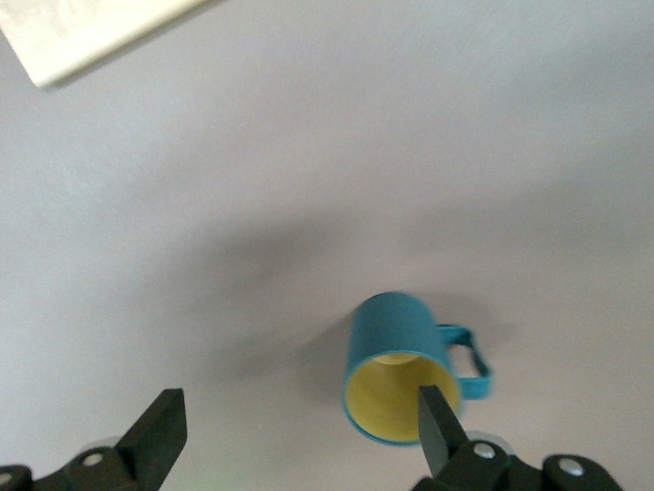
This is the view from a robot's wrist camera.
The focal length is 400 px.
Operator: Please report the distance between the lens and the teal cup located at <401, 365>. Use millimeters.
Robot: 328
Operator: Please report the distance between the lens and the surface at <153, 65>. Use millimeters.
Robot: 285
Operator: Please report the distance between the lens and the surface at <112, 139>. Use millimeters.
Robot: 303
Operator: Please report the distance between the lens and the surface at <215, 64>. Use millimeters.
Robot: 285
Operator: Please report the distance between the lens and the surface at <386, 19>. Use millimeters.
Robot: 271
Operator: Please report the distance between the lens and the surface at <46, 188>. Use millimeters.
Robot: 318
